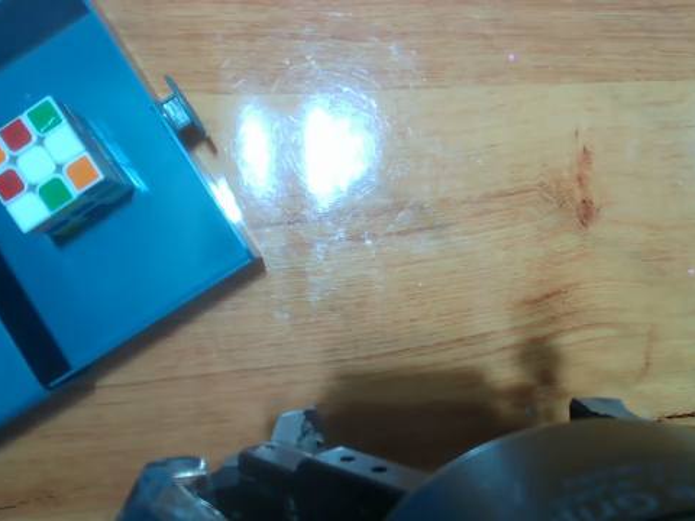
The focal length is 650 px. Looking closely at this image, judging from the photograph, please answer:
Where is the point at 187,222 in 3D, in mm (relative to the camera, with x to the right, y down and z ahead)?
(-103, -25, 421)

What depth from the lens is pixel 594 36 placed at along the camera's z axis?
0.428 metres

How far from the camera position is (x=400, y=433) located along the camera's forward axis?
1.407 ft

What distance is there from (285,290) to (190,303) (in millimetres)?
63

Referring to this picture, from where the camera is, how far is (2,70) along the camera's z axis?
1.356ft

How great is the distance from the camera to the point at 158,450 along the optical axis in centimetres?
42.4

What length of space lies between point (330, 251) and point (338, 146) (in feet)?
0.222

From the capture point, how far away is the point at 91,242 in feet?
1.372

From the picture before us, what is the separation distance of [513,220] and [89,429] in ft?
1.007

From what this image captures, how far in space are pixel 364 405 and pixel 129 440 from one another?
15.4 cm

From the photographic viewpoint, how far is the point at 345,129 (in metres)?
0.425

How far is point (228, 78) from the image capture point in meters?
0.422

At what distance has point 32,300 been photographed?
416 millimetres

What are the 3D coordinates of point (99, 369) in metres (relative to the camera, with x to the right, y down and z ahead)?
(-0.162, 0.071, 0.423)

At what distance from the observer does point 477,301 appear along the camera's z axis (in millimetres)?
429

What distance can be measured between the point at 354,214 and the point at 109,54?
0.187 metres

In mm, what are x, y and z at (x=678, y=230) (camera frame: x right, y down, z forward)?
(213, -19, 432)

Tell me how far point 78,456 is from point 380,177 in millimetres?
267
